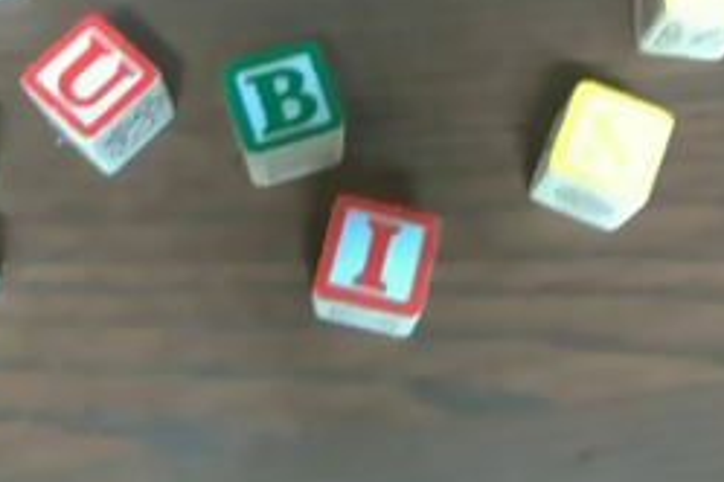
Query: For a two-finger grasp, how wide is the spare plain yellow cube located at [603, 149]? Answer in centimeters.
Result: 3.2 centimeters
